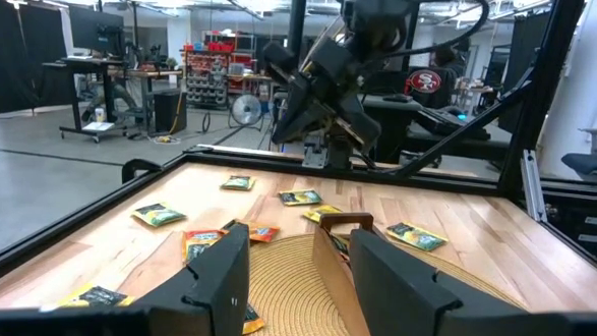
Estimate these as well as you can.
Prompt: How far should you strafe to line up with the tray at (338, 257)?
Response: right by 5.5 cm

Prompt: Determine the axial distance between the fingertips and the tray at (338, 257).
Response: approximately 20.0 cm

